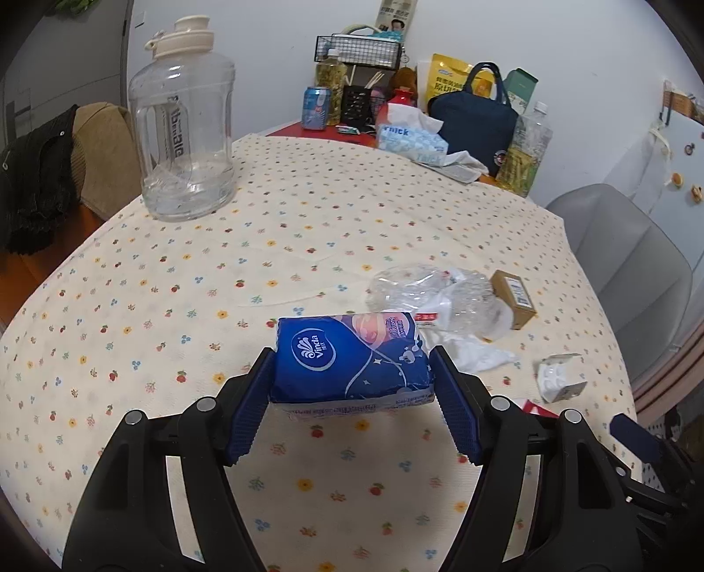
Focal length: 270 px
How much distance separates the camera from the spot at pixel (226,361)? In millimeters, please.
The camera sees the spot at pixel (226,361) at a depth of 150 mm.
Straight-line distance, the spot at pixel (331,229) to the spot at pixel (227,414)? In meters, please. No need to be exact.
The 3D distance between the spot at pixel (331,229) and the spot at pixel (227,414) comes to 0.22 m.
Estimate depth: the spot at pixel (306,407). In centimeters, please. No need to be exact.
From where the picture was taken, the spot at pixel (306,407) is about 10 cm away.
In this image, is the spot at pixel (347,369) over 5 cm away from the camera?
yes
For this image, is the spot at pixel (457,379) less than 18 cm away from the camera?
yes
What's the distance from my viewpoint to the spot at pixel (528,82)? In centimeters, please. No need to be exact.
Relative to the camera, the spot at pixel (528,82) sits at a depth of 54 cm.
